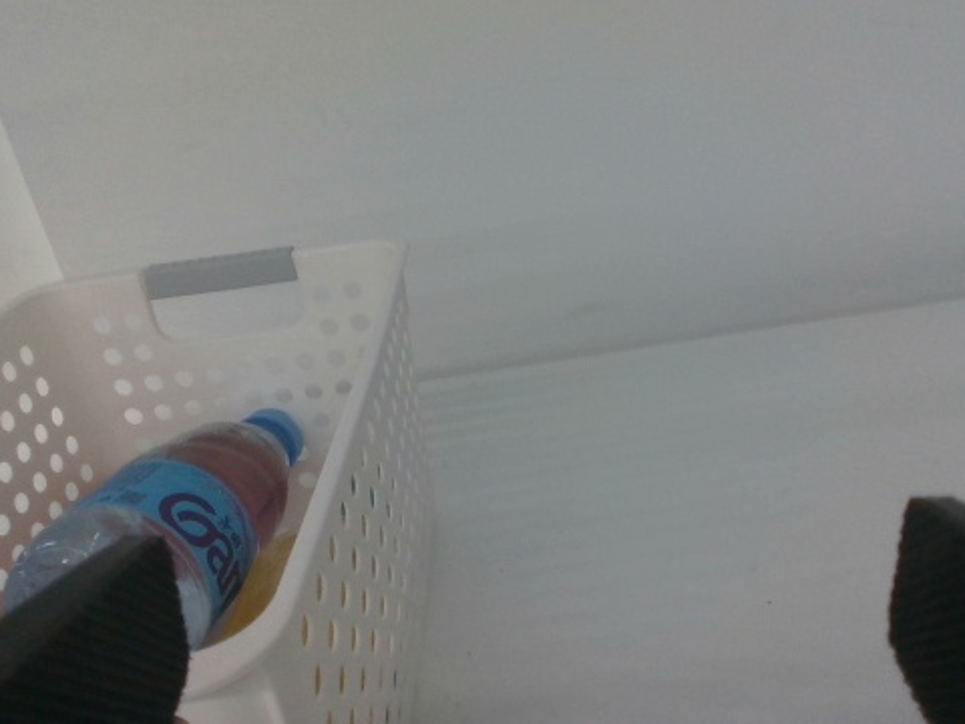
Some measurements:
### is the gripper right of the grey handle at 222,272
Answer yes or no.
Yes.

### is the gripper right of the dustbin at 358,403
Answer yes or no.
Yes.

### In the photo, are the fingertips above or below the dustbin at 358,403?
Below.

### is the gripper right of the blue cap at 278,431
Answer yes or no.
Yes.

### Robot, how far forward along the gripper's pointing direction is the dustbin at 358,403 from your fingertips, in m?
0.149

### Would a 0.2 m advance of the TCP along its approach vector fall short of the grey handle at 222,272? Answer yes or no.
Yes.

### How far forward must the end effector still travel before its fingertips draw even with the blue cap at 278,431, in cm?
29.3

